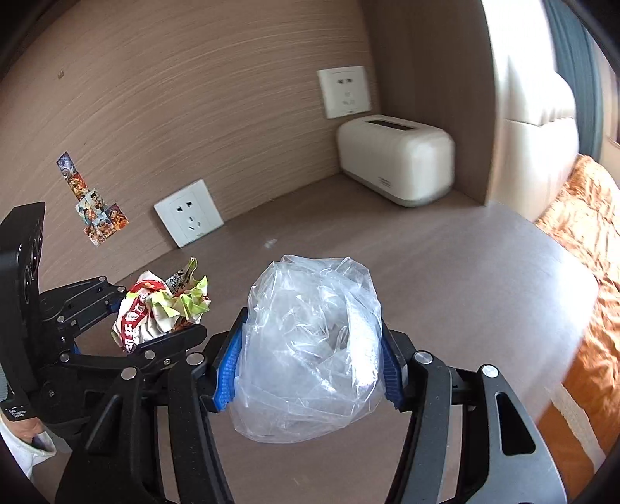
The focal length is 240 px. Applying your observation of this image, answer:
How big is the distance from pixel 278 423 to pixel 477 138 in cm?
34.7

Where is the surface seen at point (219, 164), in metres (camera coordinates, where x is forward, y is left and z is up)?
(0.314, 0.131, 0.132)

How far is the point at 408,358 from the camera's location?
7.7 cm

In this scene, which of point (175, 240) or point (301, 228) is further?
point (175, 240)

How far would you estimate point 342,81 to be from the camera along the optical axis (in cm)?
30.4

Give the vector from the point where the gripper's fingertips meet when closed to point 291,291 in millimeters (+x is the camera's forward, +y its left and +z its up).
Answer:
(-23, 9, 20)

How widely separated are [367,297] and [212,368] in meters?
0.07

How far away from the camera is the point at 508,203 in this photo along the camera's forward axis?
0.28 metres

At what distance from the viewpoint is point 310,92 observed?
0.994 feet

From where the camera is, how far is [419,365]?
0.07 meters

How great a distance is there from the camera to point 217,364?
7.4 cm

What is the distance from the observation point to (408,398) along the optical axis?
0.06 m

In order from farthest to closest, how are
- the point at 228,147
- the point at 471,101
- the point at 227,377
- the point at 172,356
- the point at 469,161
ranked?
the point at 228,147, the point at 469,161, the point at 471,101, the point at 172,356, the point at 227,377

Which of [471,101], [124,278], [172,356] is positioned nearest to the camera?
[172,356]

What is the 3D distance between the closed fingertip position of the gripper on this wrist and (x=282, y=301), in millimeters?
33

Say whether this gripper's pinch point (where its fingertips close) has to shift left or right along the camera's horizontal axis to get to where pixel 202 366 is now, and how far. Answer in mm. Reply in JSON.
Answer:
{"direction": "left", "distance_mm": 39}

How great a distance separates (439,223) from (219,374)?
0.28 meters

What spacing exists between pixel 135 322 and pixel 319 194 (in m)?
0.31

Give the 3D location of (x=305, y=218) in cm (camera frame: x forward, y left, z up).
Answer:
(32.4, 0.4, 4.9)

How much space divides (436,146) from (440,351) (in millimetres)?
231

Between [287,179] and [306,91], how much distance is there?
0.489 feet

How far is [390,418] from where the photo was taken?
0.13 metres

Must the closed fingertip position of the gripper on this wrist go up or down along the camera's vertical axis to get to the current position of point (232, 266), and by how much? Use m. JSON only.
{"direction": "up", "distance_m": 0.022}

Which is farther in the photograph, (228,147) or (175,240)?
(175,240)

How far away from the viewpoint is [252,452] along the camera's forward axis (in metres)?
0.13

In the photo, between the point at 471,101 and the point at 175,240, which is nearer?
the point at 471,101

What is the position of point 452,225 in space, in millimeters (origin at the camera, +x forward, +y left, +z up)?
(251, -174, 35)
